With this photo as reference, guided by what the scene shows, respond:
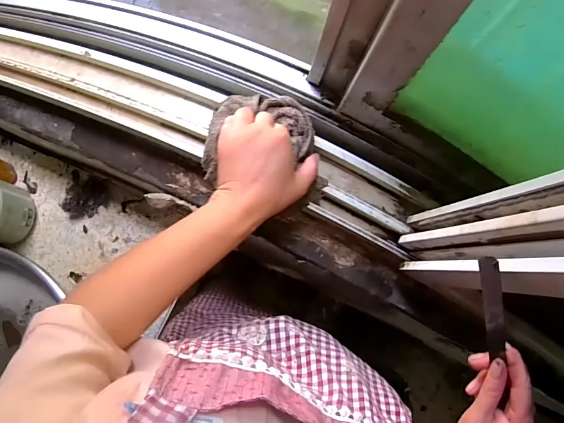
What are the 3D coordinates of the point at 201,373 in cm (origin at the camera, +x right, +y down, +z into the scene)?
(-5.1, 10.7, 24.1)

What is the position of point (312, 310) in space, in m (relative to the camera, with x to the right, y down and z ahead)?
(0.114, 0.344, 1.363)

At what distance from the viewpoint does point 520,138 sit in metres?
0.381

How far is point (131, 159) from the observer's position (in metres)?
0.471

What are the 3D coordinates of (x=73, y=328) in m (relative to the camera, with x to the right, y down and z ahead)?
(-0.161, 0.090, 0.267)

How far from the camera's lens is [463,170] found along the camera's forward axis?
450 millimetres

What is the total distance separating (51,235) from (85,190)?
104mm

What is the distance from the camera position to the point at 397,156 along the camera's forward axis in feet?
1.543

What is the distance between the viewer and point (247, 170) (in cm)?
36.0

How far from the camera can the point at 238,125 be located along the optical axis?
376 mm

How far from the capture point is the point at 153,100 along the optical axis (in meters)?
0.442

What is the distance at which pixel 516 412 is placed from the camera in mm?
237

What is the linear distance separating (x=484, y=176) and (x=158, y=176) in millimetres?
406

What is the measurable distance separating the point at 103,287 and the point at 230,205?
13.2cm

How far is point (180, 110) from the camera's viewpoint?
442 mm
